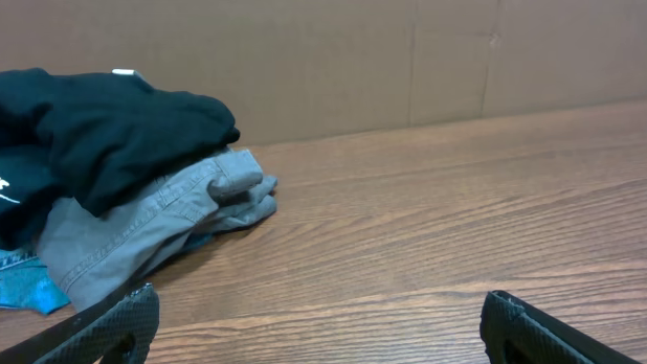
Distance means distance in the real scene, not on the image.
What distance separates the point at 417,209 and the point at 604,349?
35.4 cm

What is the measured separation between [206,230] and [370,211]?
0.191 meters

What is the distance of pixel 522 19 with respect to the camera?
1.868ft

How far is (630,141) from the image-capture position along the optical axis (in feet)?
1.695

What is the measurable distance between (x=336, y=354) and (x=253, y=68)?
44.6cm

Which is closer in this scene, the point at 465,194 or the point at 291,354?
the point at 291,354

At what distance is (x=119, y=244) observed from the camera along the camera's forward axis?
0.994ft

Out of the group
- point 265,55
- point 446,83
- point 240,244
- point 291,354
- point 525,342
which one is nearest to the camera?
point 525,342

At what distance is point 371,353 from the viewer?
25.8cm

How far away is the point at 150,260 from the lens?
32.3 cm

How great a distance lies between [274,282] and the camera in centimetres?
32.7

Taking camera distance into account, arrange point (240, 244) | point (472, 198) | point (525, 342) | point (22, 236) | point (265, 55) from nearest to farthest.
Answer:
1. point (525, 342)
2. point (22, 236)
3. point (240, 244)
4. point (472, 198)
5. point (265, 55)

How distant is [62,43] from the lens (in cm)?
49.8

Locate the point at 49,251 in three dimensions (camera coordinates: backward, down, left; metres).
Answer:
(-0.305, 0.063, 0.249)

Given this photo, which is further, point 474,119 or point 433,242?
point 474,119

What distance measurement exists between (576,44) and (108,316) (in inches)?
30.66

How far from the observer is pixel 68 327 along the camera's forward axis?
6.6 centimetres

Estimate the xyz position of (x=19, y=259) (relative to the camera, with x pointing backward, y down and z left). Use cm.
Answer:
(-32.0, 7.4, 29.0)

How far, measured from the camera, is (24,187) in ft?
0.914

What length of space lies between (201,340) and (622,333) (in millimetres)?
329

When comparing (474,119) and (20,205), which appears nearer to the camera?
(20,205)

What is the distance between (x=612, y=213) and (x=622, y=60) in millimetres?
434

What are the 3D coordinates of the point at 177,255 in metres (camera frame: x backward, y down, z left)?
(-0.371, 0.081, 0.160)
